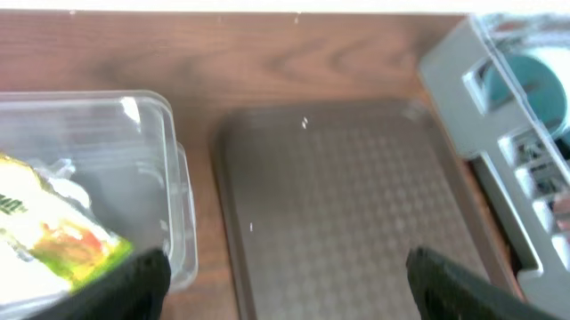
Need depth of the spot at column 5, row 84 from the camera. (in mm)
287 millimetres
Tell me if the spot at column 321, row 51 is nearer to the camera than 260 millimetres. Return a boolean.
False
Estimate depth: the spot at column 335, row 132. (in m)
0.361 metres
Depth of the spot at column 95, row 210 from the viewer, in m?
0.261 metres
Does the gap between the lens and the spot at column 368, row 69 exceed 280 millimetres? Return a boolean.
True
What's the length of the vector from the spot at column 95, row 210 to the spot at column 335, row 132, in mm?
267 millimetres
